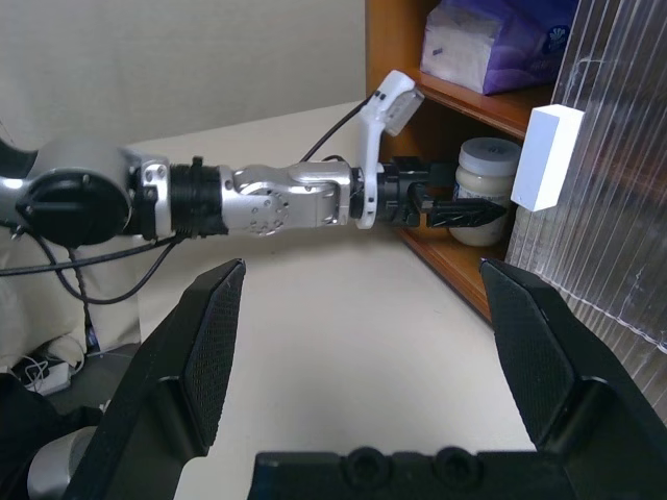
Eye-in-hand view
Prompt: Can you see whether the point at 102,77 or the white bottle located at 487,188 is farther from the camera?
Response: The point at 102,77 is further away.

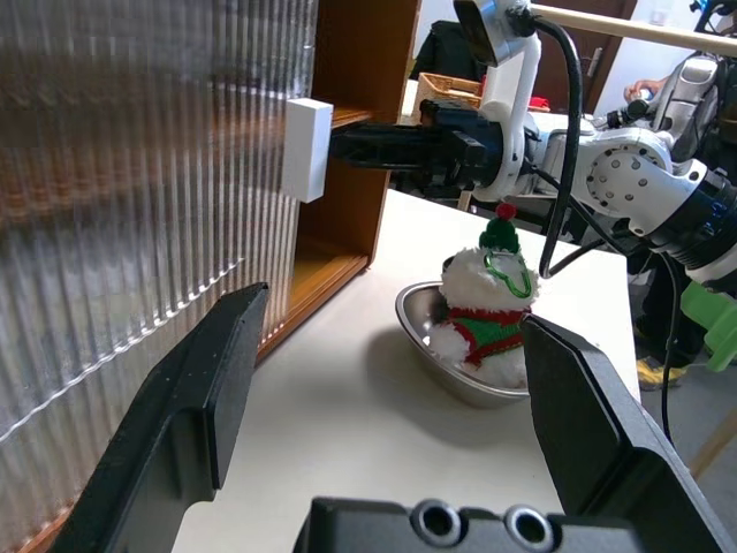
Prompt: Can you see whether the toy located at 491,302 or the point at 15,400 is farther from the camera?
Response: The toy located at 491,302 is further away.

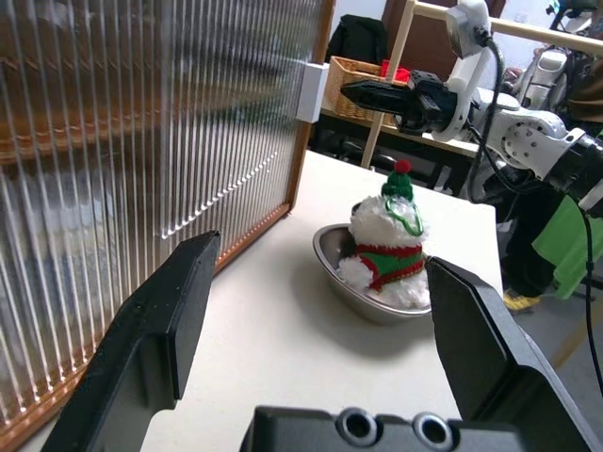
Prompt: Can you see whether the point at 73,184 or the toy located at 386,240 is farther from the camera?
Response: The toy located at 386,240 is further away.

